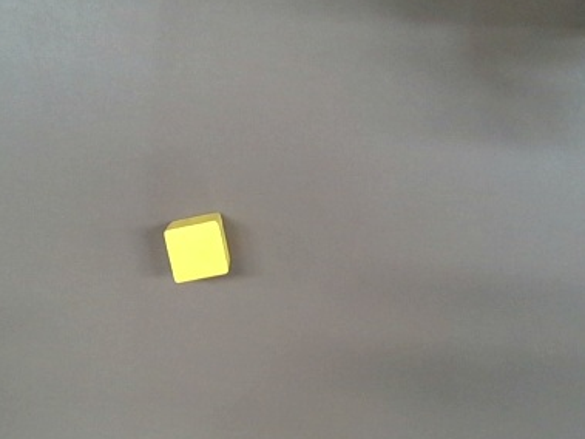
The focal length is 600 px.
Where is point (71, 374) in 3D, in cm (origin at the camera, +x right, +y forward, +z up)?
(-22.5, 58.4, -15.8)

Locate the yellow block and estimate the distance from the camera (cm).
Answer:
(198, 246), 52.1 cm

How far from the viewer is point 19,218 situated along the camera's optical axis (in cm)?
55.3

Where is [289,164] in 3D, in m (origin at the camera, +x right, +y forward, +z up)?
(-0.004, 0.565, 0.051)

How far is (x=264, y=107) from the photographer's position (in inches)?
21.80

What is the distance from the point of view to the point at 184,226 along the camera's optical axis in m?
0.524

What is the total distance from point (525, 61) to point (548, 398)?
33.5 centimetres

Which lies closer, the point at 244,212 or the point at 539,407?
the point at 244,212

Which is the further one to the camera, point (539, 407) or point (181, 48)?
point (539, 407)

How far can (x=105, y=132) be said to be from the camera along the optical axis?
1.791ft

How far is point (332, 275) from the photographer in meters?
0.587

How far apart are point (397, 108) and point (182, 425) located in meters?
0.379

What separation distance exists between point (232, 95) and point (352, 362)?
0.287 m

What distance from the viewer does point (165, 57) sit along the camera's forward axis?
0.539 m

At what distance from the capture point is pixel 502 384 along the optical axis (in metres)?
0.620

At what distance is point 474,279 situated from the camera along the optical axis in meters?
0.598

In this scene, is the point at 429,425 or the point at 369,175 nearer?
the point at 369,175

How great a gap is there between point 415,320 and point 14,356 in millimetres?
405
